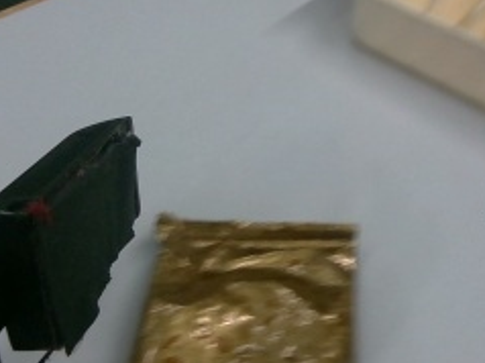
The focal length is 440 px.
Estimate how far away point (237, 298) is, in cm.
17.5
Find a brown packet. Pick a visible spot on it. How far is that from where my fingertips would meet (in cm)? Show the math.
Where the fingertips would meet: at (313, 158), depth ≈ 11.4 cm
Brown packet: at (249, 306), depth ≈ 17.4 cm
Ahead = object depth - fingertip depth = 17.4 - 11.4 = 6.0 cm
Right of the fingertips ≈ -2.0 cm
Down from the fingertips ≈ 6.2 cm
Straight-line distance = √(ahead² + right² + down²) = √(6.0² + (-2.0)² + 6.2²) = 8.9 cm
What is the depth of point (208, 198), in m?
0.233
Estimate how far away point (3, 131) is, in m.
0.253
